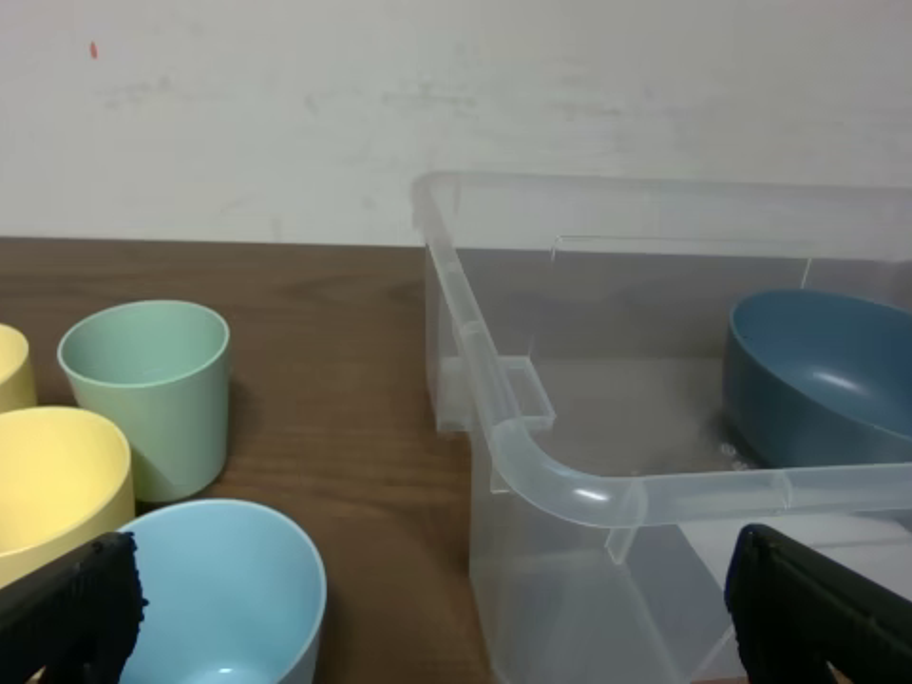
Ignoring sideways offset, the blue bowl at pixel (865,380) is ahead of the fingertips along the tool axis by 0.282 m.
With respect to the fingers, the blue bowl at pixel (865,380) is located on the right.
